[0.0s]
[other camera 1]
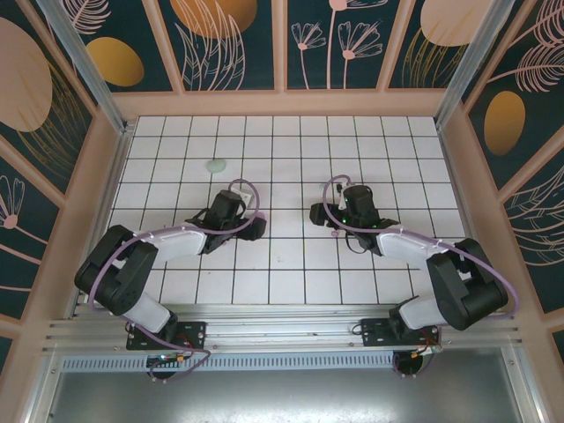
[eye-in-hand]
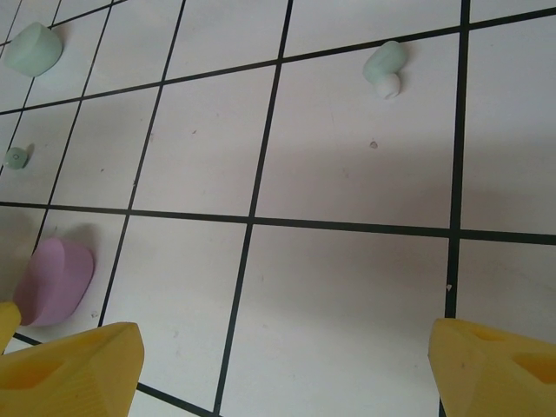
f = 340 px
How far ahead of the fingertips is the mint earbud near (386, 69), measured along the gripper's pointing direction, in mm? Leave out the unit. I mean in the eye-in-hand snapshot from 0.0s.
110

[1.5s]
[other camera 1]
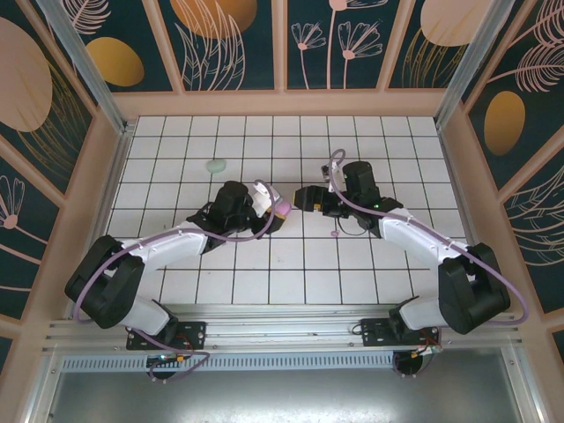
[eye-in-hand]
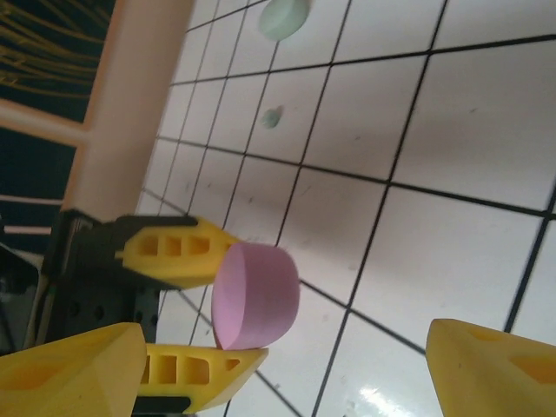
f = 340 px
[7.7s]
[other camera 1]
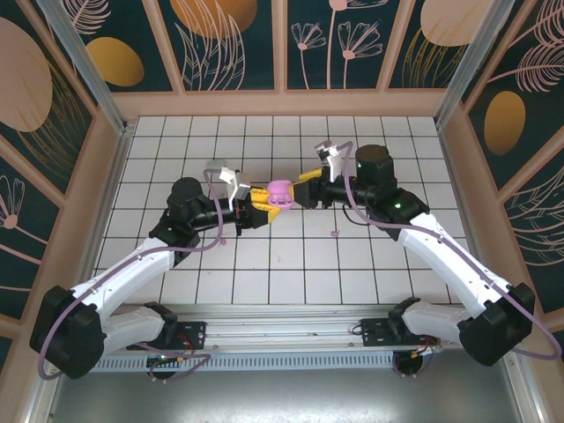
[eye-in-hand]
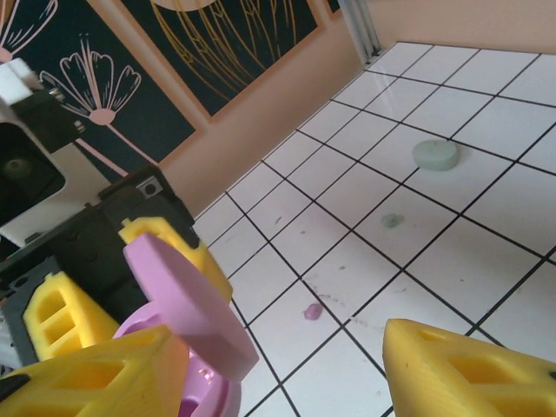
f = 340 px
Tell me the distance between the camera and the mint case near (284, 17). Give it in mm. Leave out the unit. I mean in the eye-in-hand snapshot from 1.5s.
358

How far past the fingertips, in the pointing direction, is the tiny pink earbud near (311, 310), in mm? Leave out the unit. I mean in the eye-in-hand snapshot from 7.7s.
265

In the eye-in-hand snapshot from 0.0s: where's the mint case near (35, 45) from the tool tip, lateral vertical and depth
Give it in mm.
233 to the left; 70 up; 290 forward

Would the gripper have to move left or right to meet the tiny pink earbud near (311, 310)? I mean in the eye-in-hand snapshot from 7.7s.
right

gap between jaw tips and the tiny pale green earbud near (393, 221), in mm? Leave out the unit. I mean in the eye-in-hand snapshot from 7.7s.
405

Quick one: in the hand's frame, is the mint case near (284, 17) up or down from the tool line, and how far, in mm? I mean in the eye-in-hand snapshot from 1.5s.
95 up

